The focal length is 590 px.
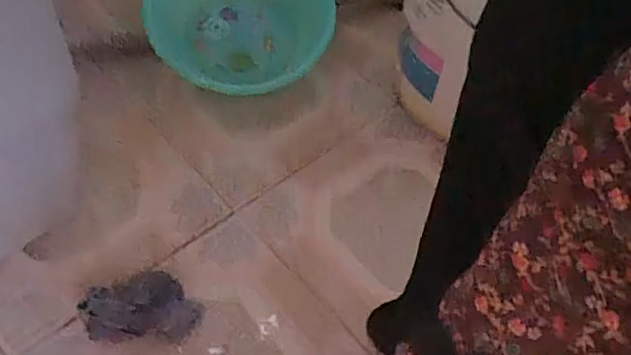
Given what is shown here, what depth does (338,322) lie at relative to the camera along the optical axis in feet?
2.232

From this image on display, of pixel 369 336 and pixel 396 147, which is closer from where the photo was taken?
pixel 369 336

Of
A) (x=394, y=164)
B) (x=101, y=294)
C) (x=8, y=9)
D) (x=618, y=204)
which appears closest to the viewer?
(x=618, y=204)

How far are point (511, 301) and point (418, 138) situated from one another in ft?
2.042

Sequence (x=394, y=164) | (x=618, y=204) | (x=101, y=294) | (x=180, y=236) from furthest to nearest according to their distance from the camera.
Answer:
(x=394, y=164) → (x=180, y=236) → (x=101, y=294) → (x=618, y=204)

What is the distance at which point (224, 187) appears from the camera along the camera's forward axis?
78.1cm

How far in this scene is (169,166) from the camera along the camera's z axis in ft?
2.625

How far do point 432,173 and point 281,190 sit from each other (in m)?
0.217

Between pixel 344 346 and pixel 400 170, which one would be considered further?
pixel 400 170

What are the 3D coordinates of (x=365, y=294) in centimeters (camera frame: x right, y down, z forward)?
(6.0, 13.9, 70.5)

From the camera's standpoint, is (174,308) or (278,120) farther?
(278,120)

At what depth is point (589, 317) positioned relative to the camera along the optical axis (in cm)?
25.2

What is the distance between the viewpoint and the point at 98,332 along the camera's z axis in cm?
62.8

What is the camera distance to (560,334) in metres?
0.258

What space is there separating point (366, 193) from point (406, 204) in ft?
0.182

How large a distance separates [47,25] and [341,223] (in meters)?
0.669

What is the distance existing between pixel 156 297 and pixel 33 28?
25.67 inches

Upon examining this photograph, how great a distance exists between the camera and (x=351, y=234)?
2.482 ft

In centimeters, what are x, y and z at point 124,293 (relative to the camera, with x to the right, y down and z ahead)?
(-20.8, 12.7, 63.8)

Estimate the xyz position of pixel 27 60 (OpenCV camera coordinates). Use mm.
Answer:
(-540, -220, 1092)

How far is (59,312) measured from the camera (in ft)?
2.157

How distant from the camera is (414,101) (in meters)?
0.867

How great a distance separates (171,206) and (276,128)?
8.12 inches
